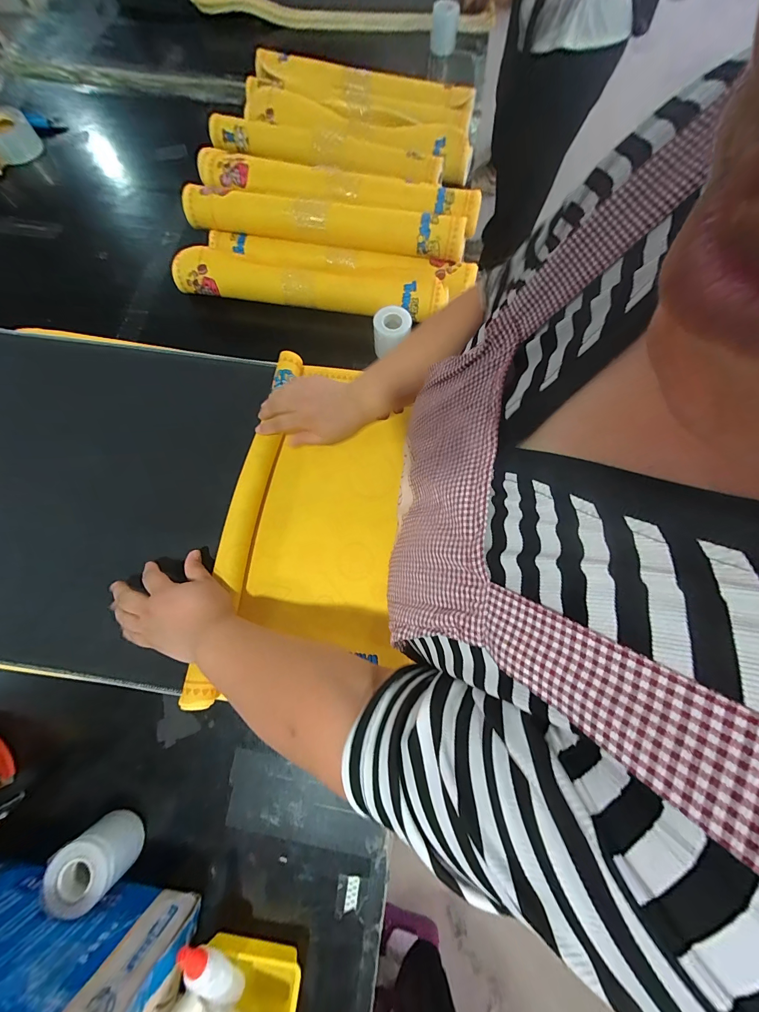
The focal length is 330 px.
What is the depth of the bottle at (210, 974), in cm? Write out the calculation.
Endpoints: (178, 952), (241, 998)
True span ≈ 8.0 cm
Span in pixels = sqrt((241 - 178)^2 + (998 - 952)^2) = 78 px
Distance = focal length * true span / span in pixels = 330 * 8.0 / 78 = 33.8 cm
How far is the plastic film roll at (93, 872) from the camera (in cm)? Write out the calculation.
Endpoints: (139, 816), (44, 911)
True span ≈ 15.8 cm
Span in pixels = sqrt((139 - 44)^2 + (911 - 816)^2) = 134 px
Distance = focal length * true span / span in pixels = 330 * 15.8 / 134 = 38.9 cm
